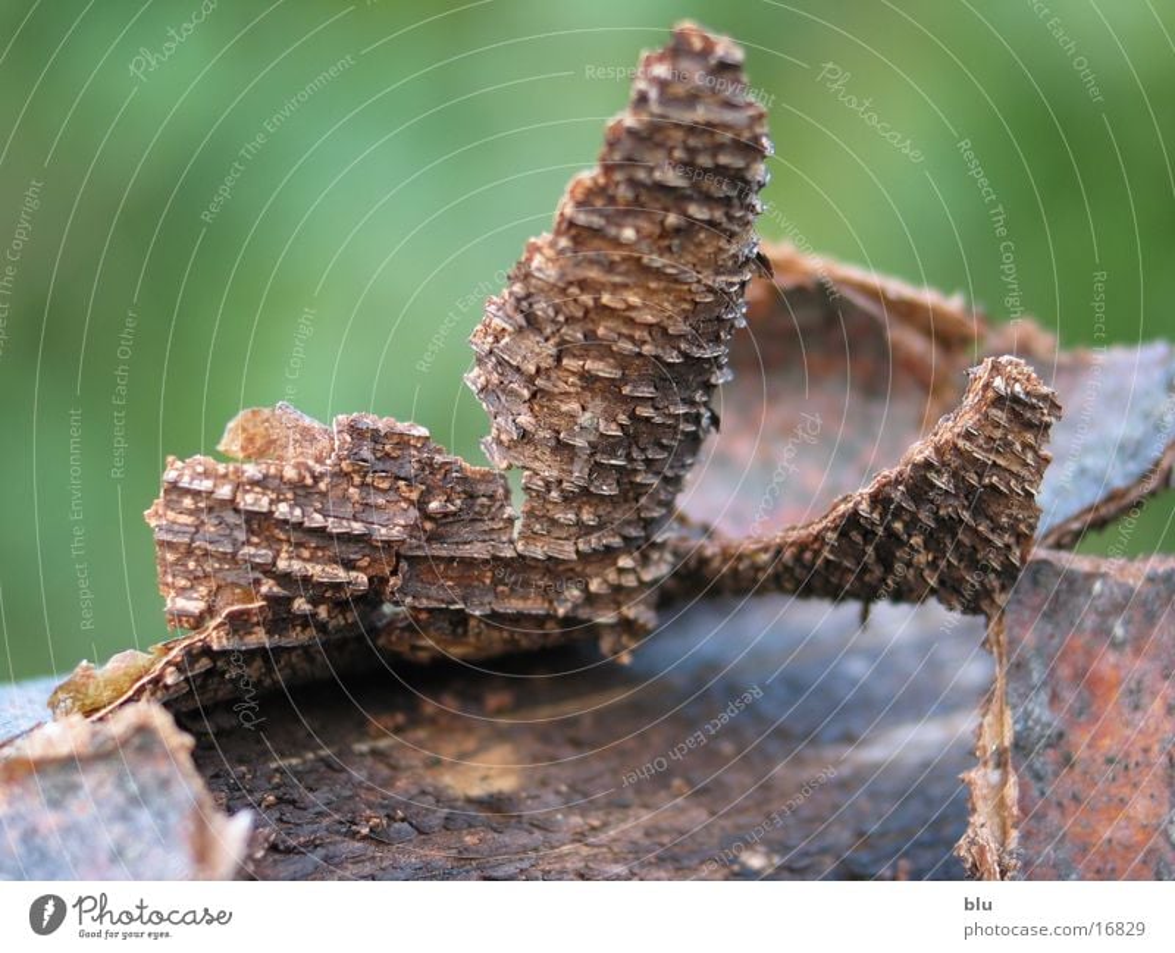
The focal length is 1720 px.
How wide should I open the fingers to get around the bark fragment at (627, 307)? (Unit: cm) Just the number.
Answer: 1.7
